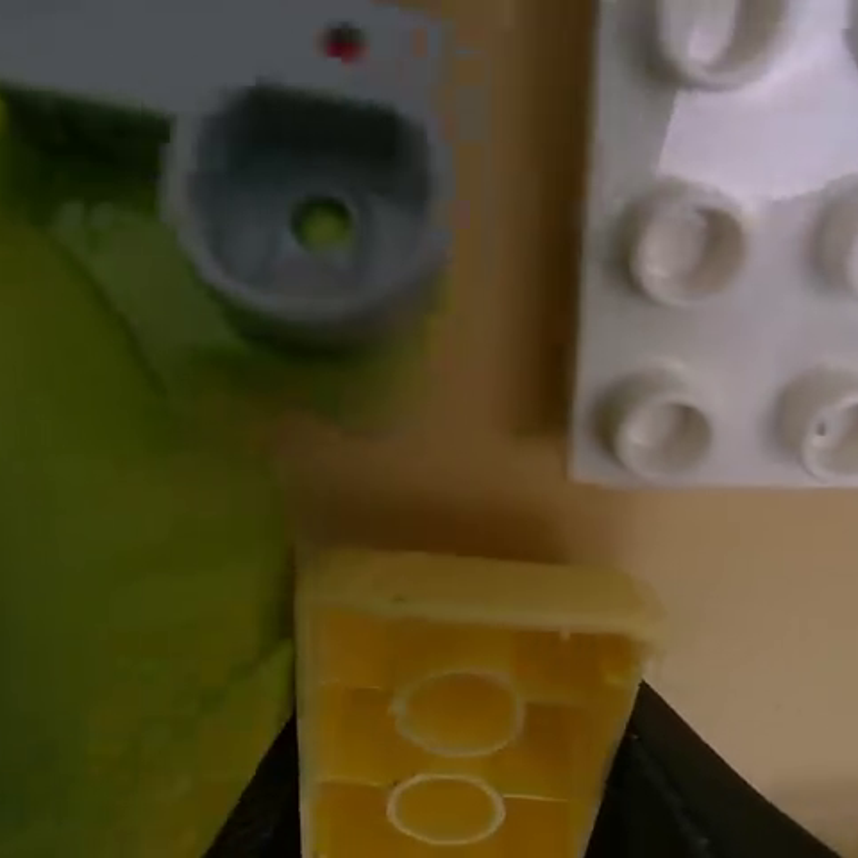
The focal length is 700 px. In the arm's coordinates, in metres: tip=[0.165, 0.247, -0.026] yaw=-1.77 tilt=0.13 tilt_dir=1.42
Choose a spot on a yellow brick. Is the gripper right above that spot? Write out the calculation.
Yellow brick: pixel (458, 714)
Going straight down, the gripper lands at: (446, 689)
Gap right in the image ≈ 0.003 m
Gap up in the image ≈ 0.019 m, ignoring height (the point only appears below the landing spot because of the viewpoint)
Image right, in the arm's axes = (cos(yaw), sin(yaw)) = (cos(-1.77), sin(-1.77)) = (-0.198, -0.980)
Image up, in the arm's axes = (-sin(yaw), cos(yaw)) = (0.980, -0.198)
Move = gap right × image right + gap up × image up = 0.003 × (-0.198, -0.980) + 0.019 × (0.980, -0.198) = (0.018, -0.007) m
New position = tip + move = (0.165, 0.247) + (0.018, -0.007) = (0.183, 0.240) m
Length of the move = √(0.018² + (-0.007)²) = 0.019 m
Lined up (within 0.02 m)? 0.019 < 0.02, so yes
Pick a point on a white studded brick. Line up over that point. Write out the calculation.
White studded brick: pixel (767, 269)
Going straight down, the gripper lands at: (446, 689)
Gap right in the image ≈ 0.028 m
Gap up in the image ≈ 0.060 m
Image right, in the arm's axes = (cos(yaw), sin(yaw)) = (cos(-1.77), sin(-1.77)) = (-0.198, -0.980)
Image up, in the arm's axes = (-sin(yaw), cos(yaw)) = (0.980, -0.198)
Move = gap right × image right + gap up × image up = 0.028 × (-0.198, -0.980) + 0.060 × (0.980, -0.198) = (0.053, -0.039) m
New position = tip + move = (0.165, 0.247) + (0.053, -0.039) = (0.218, 0.208) m
Length of the move = √(0.053² + (-0.039)²) = 0.066 m
Lined up before moving (within 0.02 m)? 0.066 ≥ 0.02, so no
